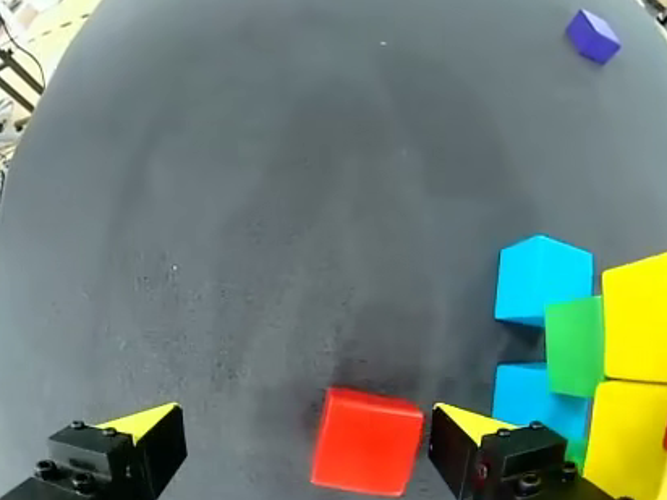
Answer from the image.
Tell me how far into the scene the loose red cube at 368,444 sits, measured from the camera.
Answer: Its depth is about 9.0cm.
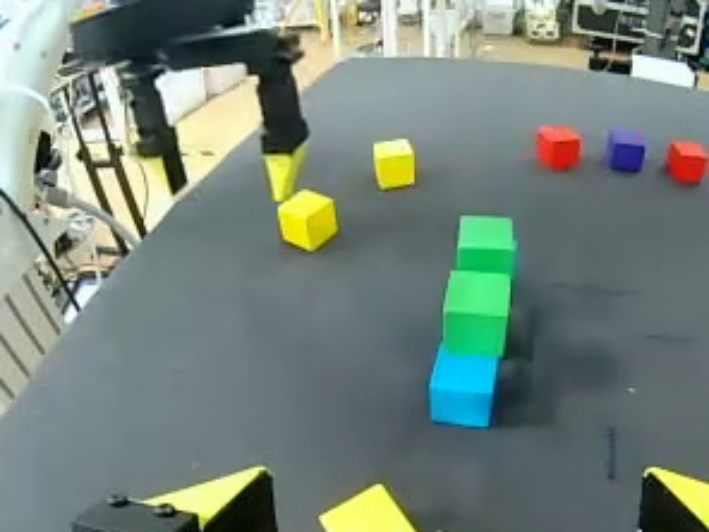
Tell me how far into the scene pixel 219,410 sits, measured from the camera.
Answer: Its depth is about 27.5cm.
